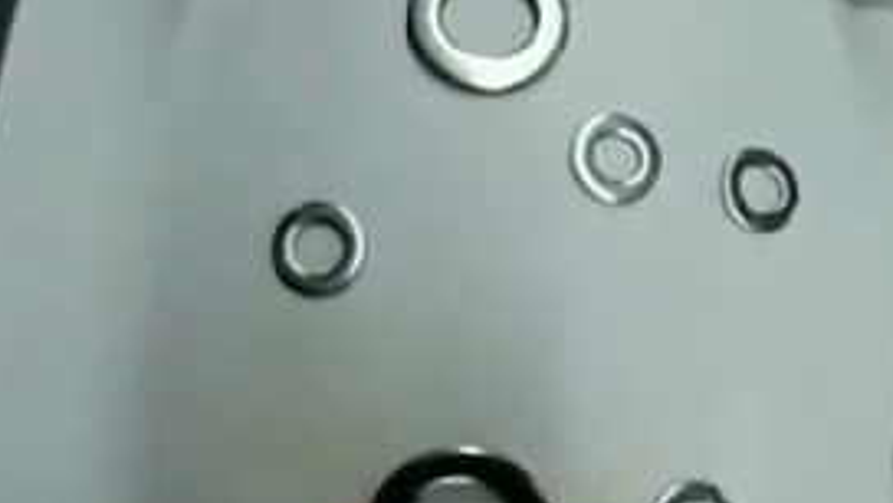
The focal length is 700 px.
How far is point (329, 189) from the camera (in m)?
0.143
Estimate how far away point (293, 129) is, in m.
0.146
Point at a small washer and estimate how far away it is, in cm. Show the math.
Position in the image: (323, 215)
Edge pixels: (320, 202), (320, 297)
Apparent size = 297 - 202 = 95 px
Actual size ≈ 1.9 cm
Depth = focal length × actual size / apparent size = 700 × 1.9 / 95 = 14.0 cm
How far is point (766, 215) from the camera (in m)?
0.140
